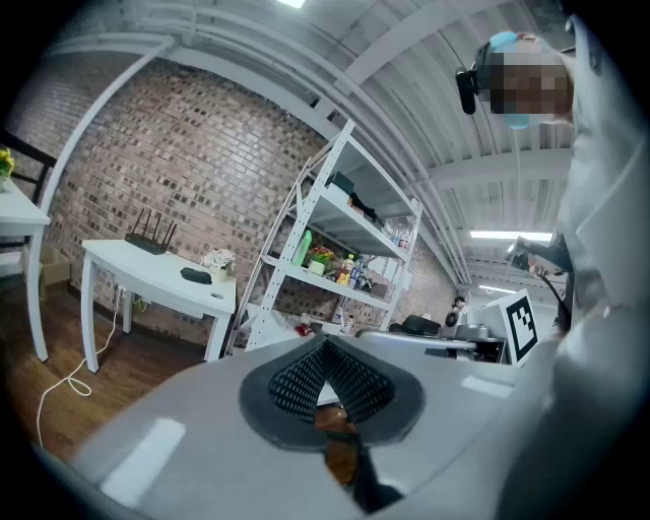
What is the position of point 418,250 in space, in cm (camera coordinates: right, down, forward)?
(168.2, -14.8, 247.5)

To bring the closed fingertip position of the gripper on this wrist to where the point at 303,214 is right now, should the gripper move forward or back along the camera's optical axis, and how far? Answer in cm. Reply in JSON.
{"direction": "forward", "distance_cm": 57.3}

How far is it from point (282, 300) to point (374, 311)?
1250mm

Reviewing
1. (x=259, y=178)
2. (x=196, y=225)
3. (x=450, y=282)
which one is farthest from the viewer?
(x=450, y=282)

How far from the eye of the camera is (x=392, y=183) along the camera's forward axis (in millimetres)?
976

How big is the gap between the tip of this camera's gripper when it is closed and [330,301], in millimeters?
1502

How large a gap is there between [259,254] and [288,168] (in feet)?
2.605

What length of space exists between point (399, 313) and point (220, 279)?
8.273ft

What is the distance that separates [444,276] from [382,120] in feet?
12.616

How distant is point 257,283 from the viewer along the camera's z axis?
118.1cm

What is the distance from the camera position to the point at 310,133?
1.272 metres

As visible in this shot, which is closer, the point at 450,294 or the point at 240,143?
the point at 240,143

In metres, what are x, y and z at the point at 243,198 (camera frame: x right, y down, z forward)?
(-0.629, -0.467, 1.066)

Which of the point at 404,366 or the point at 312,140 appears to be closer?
the point at 404,366

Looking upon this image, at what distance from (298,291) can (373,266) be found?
1000 millimetres

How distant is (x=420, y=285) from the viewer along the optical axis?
264.0 centimetres

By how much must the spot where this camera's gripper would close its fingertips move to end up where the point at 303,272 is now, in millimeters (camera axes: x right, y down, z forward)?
(-107, 12, 598)

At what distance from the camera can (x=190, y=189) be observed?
0.856m

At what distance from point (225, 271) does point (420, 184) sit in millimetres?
2254

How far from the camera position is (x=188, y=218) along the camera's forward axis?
87.7 cm

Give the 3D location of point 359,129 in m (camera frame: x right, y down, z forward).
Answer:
(0.368, -1.374, 1.324)

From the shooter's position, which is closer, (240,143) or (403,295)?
(240,143)

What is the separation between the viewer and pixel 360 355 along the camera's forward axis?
0.258ft

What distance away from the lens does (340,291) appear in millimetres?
827

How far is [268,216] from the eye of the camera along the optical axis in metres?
1.183

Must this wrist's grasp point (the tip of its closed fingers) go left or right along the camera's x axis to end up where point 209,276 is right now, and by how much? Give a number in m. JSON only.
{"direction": "left", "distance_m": 0.615}

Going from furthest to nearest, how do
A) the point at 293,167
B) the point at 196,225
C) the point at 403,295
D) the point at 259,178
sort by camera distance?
the point at 403,295
the point at 293,167
the point at 259,178
the point at 196,225
